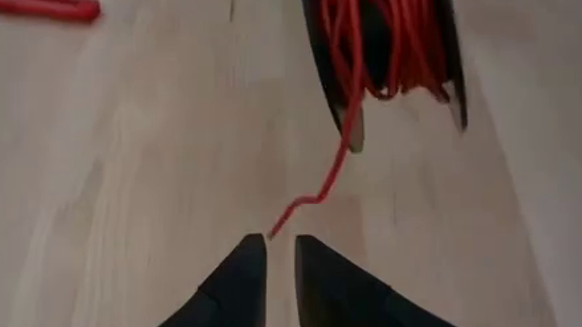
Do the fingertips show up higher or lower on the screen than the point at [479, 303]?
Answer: In the shot, the fingertips appear higher than the point at [479, 303].
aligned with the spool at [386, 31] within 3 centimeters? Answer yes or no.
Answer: no
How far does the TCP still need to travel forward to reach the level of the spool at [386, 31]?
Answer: I'd say 4.1 centimeters.
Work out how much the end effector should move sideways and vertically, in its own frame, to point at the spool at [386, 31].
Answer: The gripper should go 3.3 centimeters to the right and 5.4 centimeters up.
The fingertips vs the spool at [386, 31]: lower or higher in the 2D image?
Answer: The fingertips are lower in the 2D image.
